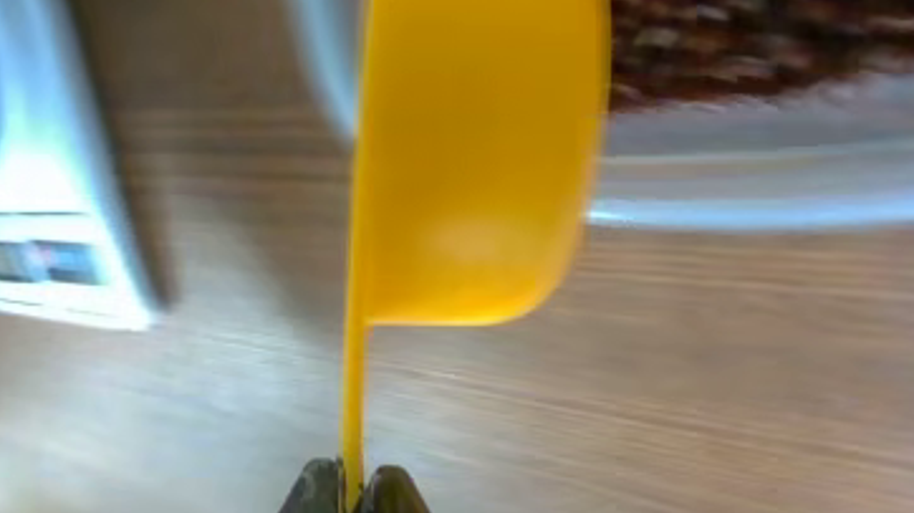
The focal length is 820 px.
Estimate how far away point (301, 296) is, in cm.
32.8
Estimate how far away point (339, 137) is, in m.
0.29
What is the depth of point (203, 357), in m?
0.38
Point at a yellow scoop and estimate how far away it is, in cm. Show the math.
Pixel: (488, 1)
Opposite edges: (353, 186), (588, 201)
Size in pixels = sqrt((588 - 353)^2 + (201 - 186)^2) = 235 px
Physical size: about 3.1 cm
Depth = focal length * physical size / size in pixels = 820 * 3.1 / 235 = 10.8 cm
